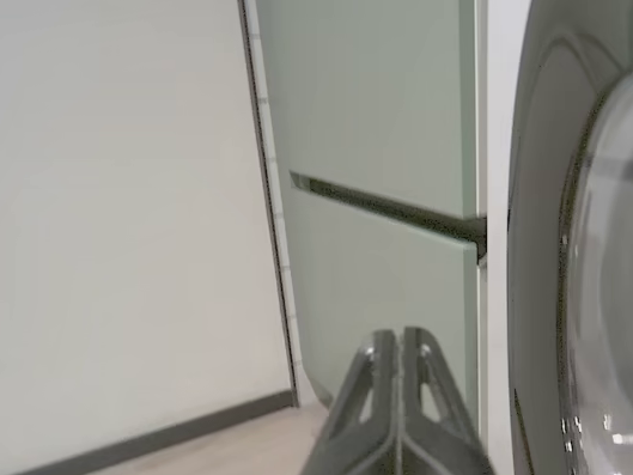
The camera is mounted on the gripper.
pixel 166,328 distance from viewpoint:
1.141 m
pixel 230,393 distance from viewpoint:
1.204 m
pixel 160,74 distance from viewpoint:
1.082 m
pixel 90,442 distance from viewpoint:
1.125 m
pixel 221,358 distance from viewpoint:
1.187 m
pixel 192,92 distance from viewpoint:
1.105 m
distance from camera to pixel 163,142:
1.100 m
